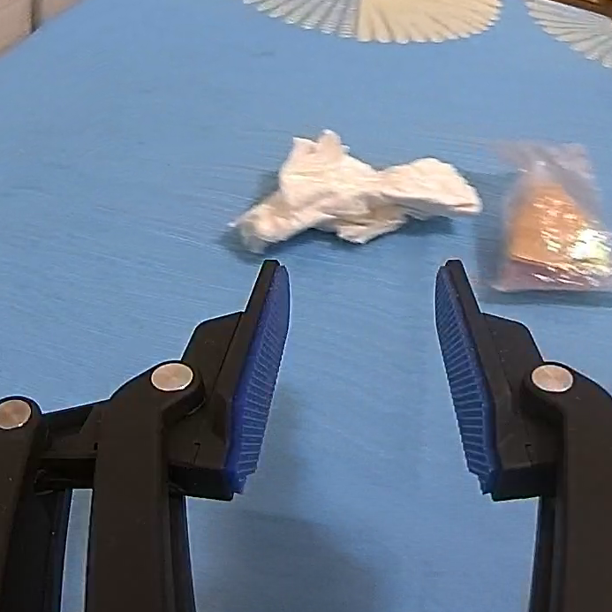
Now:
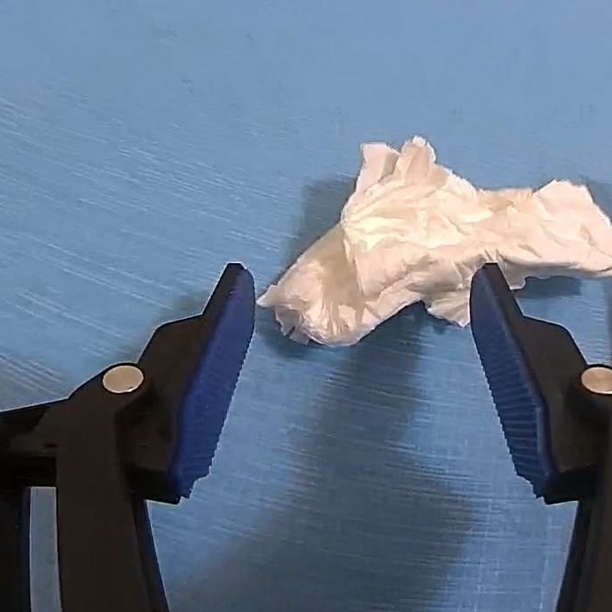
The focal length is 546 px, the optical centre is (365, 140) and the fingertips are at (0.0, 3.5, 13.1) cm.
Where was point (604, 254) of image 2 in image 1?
[458, 196]
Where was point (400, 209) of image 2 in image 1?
[316, 170]
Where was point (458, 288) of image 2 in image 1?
[355, 214]
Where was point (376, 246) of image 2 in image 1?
[299, 183]
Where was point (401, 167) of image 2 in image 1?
[317, 148]
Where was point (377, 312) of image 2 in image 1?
[300, 220]
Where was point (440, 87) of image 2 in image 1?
[360, 121]
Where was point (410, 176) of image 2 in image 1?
[323, 151]
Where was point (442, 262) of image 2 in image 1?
[342, 194]
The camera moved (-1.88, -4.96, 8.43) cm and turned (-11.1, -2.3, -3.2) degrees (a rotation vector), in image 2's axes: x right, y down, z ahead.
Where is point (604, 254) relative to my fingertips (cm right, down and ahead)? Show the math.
In image 1: (458, 196)
Lens distortion: large, but it mostly cancels out here
Without the rotation = (458, 196) rotated by (11.1, 2.3, 3.2) degrees = (480, 96)
Disparity in y = 96 − 254 = -158 px
Pixels from centre = 96 − 140 = -44 px
Depth = (focal length × move down − pixels from centre × move ahead) / disparity = (546 × (-4.96) − (-44) × 8.43) / (-158) = (-2708.16 − (-370.92)) / (-158) = -2337.24 / (-158) = 14.8 cm
Right of the camera ≈ 7.1 cm
Down from the camera ≈ 3.4 cm
Offset = (right, down, depth) − fingertips = (7.1, 3.4, 14.8) − (0.0, 3.5, 13.1) = (7.1, -0.1, 1.7) cm
Between the fingers? no
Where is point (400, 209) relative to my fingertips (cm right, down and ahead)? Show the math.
In image 1: (316, 170)
Lens distortion: small
Without the rotation = (316, 170) rotated by (11.1, 2.3, 3.2) degrees = (339, 62)
Disparity in y = 62 − 209 = -147 px
Pixels from centre = 62 − 140 = -78 px
Depth = (focal length × move down − pixels from centre × move ahead) / disparity = (546 × (-4.96) − (-78) × 8.43) / (-147) = (-2708.16 − (-657.54)) / (-147) = -2050.62 / (-147) = 13.9 cm
Right of the camera = (x − centre x) × depth / focal length = (400 − 365) × 13.9 / 546 = 0.9 cm
Down from the camera = (y − centre y) × depth / focal length = (209 − 140) × 13.9 / 546 = 1.8 cm
Offset = (right, down, depth) − fingertips = (0.9, 1.8, 13.9) − (0.0, 3.5, 13.1) = (0.9, -1.7, 0.8) cm
Between the fingers? maybe
